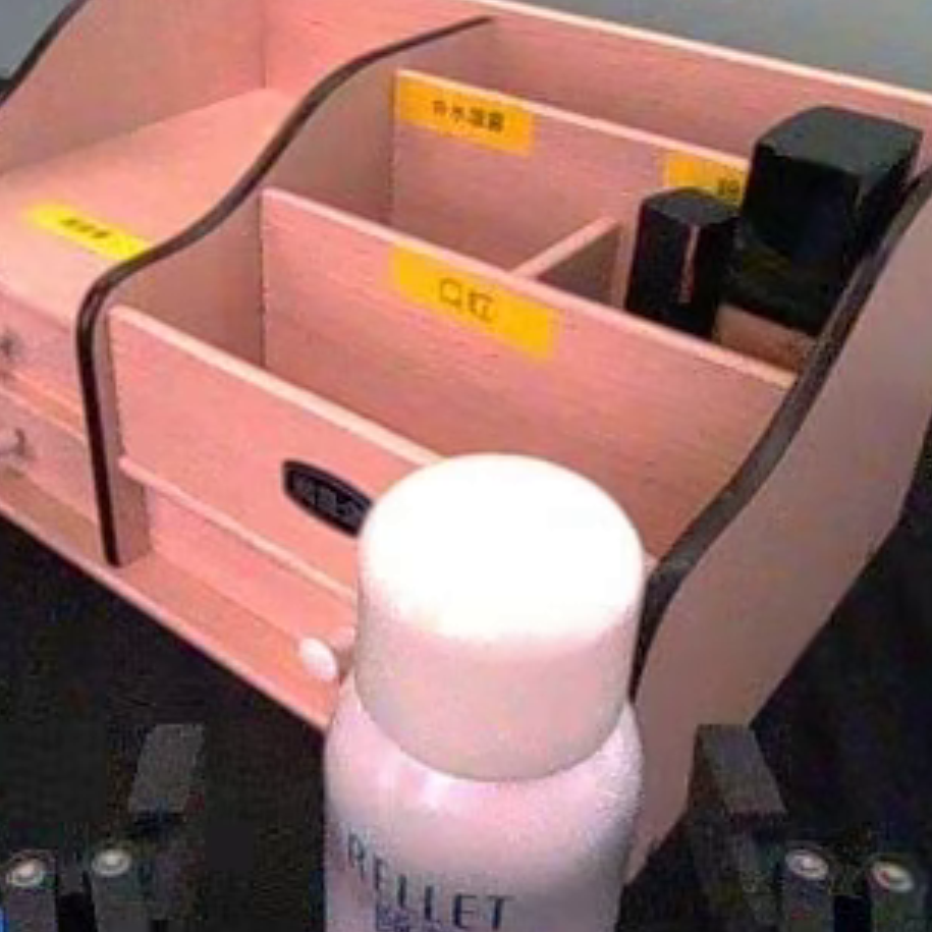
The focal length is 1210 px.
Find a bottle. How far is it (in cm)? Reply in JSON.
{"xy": [484, 762], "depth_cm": 14.4}
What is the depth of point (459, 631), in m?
0.136
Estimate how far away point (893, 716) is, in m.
0.315
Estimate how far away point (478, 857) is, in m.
0.148
